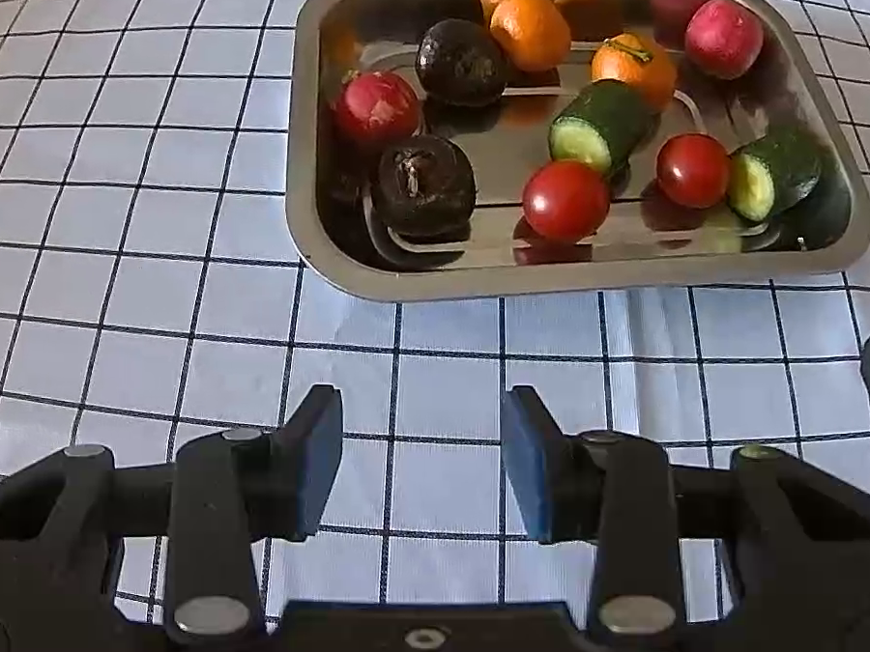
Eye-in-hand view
If someone claimed the steel tray @ (x=363, y=21) is larger than the red tomato @ (x=563, y=195), would they be in error?
No.
Which would use up less space in a suitcase: the steel tray @ (x=363, y=21) or the red tomato @ (x=563, y=195)?
The red tomato.
